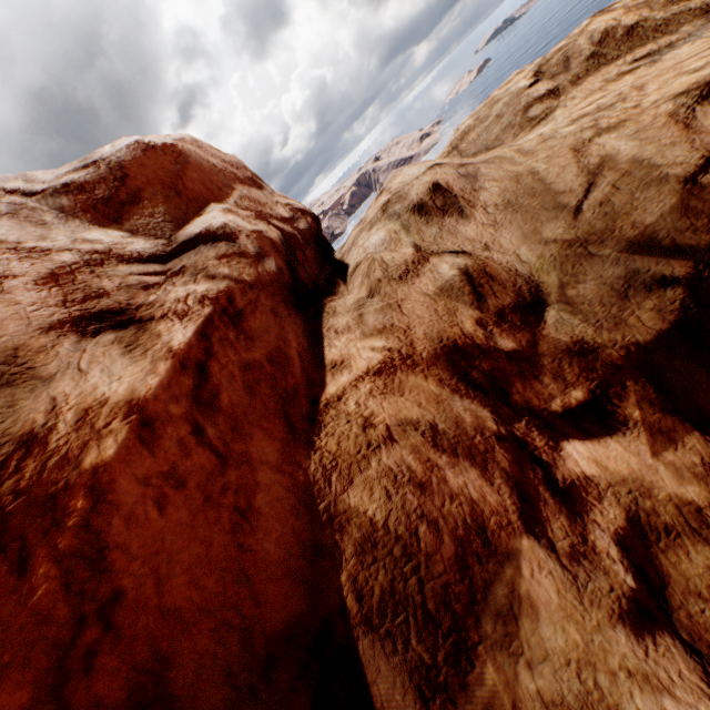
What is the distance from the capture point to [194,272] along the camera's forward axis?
3758 mm

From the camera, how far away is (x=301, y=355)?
12.3 feet

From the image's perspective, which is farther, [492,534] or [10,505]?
[492,534]

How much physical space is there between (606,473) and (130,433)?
386cm

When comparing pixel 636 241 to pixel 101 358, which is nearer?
pixel 101 358

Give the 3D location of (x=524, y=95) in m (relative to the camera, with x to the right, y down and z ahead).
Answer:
(3.45, -5.28, 7.24)

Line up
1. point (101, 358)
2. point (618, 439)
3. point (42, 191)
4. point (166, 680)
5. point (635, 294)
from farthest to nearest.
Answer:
point (42, 191) → point (635, 294) → point (618, 439) → point (101, 358) → point (166, 680)

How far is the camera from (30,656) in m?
1.67

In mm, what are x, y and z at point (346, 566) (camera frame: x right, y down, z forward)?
(-62, 1582, 2658)

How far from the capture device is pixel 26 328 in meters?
2.87

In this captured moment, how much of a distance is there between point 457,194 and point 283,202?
2.92m

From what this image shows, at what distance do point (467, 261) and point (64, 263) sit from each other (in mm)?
4524

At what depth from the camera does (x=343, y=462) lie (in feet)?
9.77

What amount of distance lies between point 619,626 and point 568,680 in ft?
1.95

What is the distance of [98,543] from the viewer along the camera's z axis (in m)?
2.03

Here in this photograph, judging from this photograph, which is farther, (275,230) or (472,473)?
(275,230)

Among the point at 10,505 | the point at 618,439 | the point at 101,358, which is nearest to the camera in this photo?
the point at 10,505

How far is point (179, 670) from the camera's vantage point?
7.32ft

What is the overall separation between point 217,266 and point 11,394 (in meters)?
2.03

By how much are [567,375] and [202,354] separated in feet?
12.0

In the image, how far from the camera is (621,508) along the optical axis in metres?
2.96

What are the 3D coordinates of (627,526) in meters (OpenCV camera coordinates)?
(2.21, 1.39, 2.88)

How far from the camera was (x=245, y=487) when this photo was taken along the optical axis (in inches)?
106
